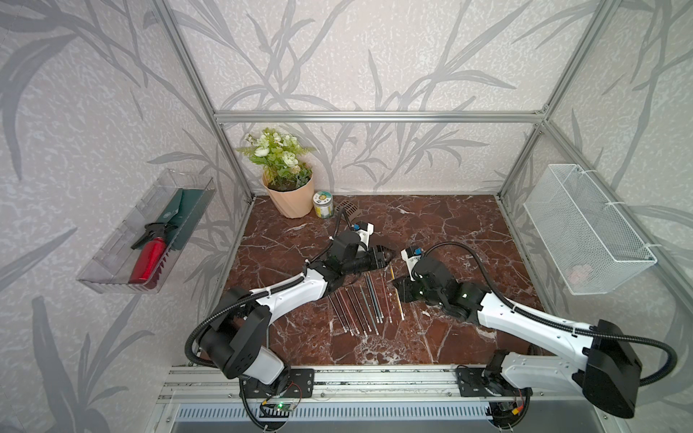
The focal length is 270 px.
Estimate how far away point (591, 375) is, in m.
0.411
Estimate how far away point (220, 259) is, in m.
1.040
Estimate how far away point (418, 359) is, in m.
0.794
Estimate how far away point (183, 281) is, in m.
0.840
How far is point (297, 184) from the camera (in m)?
1.057
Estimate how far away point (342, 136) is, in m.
1.047
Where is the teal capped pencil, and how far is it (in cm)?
(365, 298), 91.1 cm
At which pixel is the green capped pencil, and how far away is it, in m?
(370, 279), 0.953 m
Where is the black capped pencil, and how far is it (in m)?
(356, 311), 0.880 m
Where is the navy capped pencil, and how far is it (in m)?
(377, 320), 0.862 m
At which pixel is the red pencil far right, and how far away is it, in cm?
(383, 282), 94.8 cm
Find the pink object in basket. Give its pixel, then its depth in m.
(576, 276), 0.730 m
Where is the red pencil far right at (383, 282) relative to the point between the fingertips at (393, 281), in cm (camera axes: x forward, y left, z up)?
14.5, 1.8, -3.8
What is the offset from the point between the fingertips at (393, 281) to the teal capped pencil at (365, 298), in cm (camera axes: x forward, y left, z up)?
10.8, 8.5, -8.2
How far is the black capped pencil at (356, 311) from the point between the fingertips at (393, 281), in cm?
18.0
